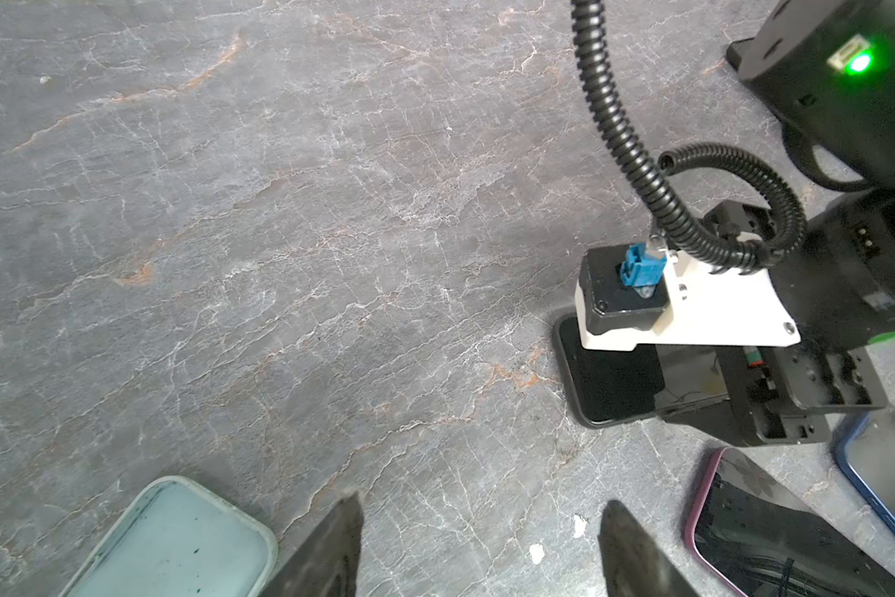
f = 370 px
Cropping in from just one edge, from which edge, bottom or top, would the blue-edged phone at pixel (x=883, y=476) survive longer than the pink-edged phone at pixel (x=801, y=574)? bottom
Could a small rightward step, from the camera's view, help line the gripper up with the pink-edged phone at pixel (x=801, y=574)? yes
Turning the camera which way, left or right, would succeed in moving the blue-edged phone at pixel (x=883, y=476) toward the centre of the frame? right
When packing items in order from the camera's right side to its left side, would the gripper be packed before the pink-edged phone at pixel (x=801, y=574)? no
